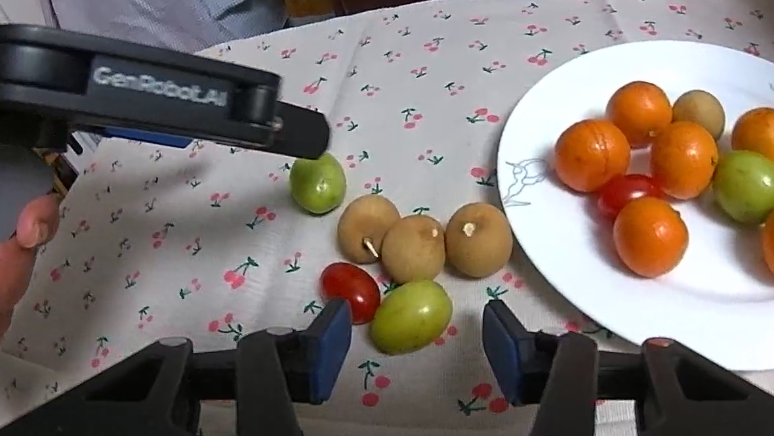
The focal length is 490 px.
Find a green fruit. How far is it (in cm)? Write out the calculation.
Position in the image: (415, 311)
Endpoints: (376, 346), (444, 289)
Size in the image = sqrt((444 - 376)^2 + (346 - 289)^2) = 89 px
Actual size ≈ 3.3 cm
Depth = focal length * actual size / size in the image = 490 * 3.3 / 89 = 18.2 cm
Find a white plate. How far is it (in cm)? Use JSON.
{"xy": [717, 303], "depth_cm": 15.4}
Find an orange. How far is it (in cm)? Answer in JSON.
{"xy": [649, 228], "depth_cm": 16.0}
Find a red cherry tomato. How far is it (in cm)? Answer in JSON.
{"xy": [346, 282], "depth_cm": 18.7}
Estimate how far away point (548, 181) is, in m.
0.210
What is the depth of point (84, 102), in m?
0.086
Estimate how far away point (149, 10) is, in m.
0.551
